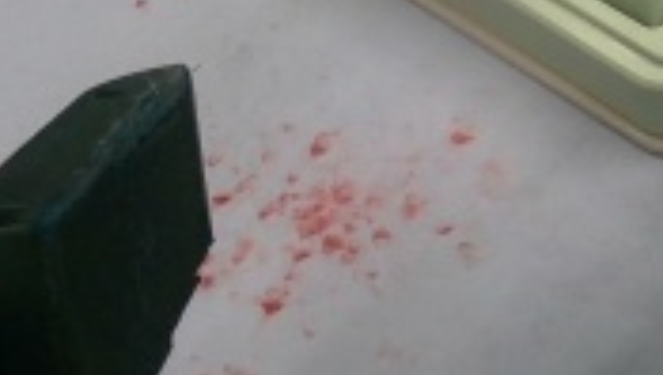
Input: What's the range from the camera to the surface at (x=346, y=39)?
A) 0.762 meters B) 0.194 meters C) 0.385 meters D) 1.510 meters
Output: B
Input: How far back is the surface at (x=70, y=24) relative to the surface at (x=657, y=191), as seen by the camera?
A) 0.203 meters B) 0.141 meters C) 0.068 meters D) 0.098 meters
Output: D
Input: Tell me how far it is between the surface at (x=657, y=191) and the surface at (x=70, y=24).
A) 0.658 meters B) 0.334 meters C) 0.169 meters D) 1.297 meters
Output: C
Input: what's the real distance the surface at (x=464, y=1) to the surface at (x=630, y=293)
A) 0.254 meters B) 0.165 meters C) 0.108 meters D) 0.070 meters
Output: D
